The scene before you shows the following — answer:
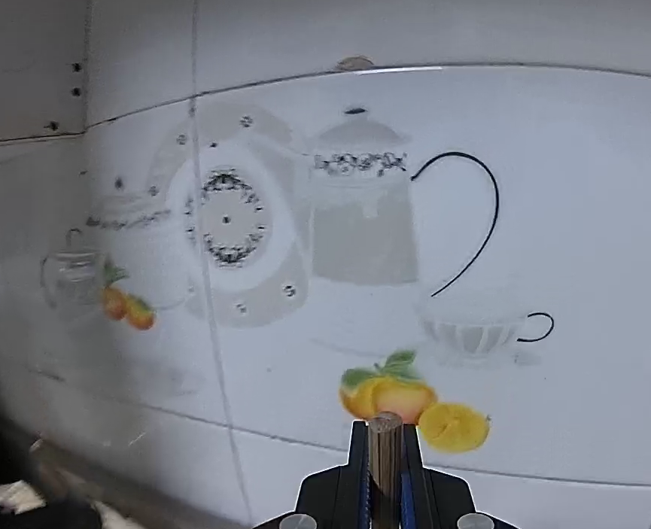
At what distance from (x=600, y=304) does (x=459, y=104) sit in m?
0.133

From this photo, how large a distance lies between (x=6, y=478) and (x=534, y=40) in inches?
31.40

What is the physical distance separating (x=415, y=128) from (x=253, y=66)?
112 mm

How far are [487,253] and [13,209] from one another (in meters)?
0.465

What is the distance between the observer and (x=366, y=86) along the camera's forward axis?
24.8 centimetres

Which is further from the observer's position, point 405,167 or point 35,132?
point 35,132

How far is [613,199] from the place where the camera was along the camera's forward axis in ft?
0.674

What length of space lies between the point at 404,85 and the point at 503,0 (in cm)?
7.4

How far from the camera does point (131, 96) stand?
318 millimetres

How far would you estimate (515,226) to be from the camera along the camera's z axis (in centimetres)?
23.1

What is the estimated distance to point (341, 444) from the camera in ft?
1.016

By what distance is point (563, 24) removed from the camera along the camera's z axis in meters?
0.197

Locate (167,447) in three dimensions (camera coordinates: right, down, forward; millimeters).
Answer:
(-152, 166, 392)

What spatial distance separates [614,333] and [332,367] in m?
0.177

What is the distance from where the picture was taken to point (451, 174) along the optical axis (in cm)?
23.9

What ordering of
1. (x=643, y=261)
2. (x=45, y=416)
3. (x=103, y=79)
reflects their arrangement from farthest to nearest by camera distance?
(x=45, y=416) > (x=103, y=79) > (x=643, y=261)

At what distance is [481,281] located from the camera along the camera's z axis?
0.245 m

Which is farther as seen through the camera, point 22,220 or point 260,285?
point 22,220

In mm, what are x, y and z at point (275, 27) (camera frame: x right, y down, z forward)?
(-34, -148, 262)

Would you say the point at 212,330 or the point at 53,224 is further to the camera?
the point at 53,224

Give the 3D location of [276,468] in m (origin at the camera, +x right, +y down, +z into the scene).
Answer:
(-0.042, 0.160, 0.341)

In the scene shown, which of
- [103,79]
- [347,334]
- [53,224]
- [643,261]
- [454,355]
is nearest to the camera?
[643,261]

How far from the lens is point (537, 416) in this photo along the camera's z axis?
24.6cm
